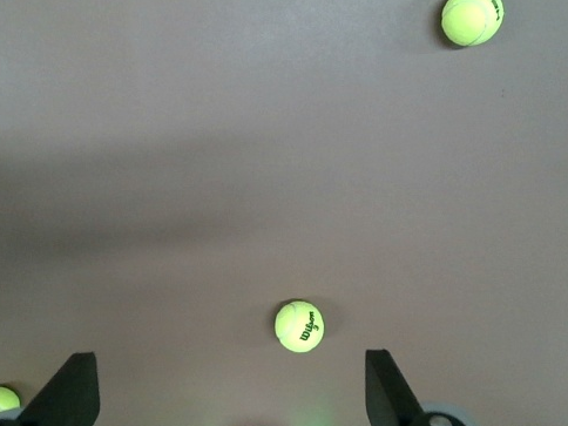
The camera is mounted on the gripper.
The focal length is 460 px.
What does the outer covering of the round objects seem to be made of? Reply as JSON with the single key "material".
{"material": "felt"}
Depth estimate for the tennis ball at (299, 326), please. No need to be exact.
626 mm
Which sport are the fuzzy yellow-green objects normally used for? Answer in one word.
Tennis
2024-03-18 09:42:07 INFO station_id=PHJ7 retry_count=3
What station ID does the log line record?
Station ID PHJ7
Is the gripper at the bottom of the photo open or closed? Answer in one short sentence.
The gripper is open.
